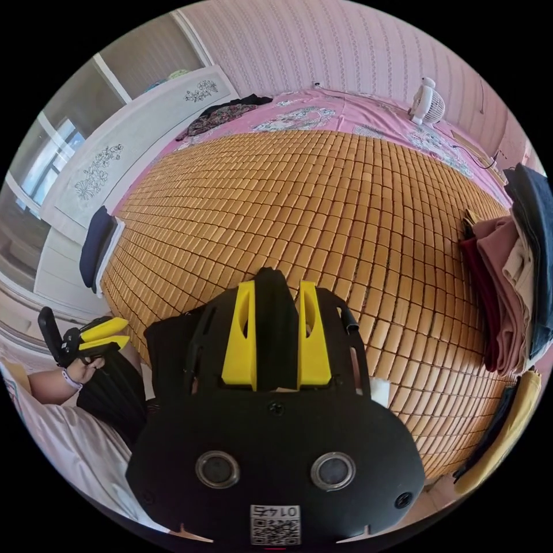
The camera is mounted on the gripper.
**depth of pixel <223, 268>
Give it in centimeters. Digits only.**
29.0

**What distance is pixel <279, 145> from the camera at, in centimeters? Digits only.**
40.1

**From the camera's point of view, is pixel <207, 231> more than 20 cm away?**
yes

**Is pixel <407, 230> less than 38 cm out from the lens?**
yes

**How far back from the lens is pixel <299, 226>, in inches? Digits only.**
11.2

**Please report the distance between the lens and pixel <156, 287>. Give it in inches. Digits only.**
12.5

